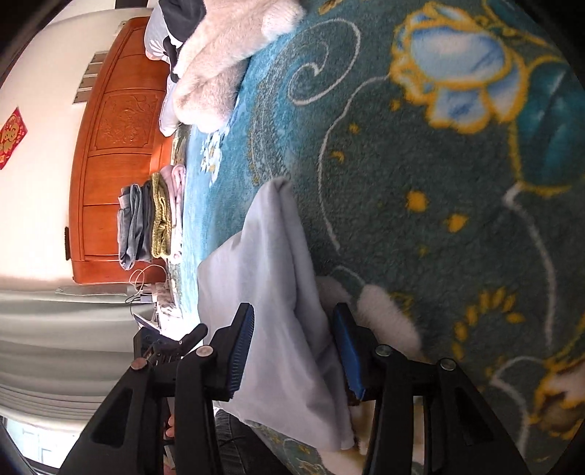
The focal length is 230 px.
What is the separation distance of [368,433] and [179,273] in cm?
70.9

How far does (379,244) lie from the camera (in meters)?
0.103

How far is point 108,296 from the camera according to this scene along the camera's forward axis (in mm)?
997

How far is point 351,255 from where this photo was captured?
0.119 metres

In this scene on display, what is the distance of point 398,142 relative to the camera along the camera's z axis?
8.9 cm

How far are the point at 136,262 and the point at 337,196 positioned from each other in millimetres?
1212

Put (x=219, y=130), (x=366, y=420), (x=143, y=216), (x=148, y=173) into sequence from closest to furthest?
(x=366, y=420)
(x=219, y=130)
(x=143, y=216)
(x=148, y=173)

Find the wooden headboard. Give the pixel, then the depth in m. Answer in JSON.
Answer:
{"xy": [110, 153], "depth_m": 0.782}

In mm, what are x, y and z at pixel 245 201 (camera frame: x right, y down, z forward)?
(-49, -53, 227)

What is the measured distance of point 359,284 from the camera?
0.114 meters

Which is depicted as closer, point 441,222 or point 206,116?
point 441,222

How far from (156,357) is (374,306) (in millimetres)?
263

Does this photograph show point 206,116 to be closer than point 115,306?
Yes

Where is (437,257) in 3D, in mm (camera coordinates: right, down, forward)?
(59, 2, 79)

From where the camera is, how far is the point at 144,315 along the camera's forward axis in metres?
1.167

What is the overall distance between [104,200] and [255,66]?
108.4cm

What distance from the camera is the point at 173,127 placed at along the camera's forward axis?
769mm

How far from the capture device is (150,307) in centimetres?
120.2
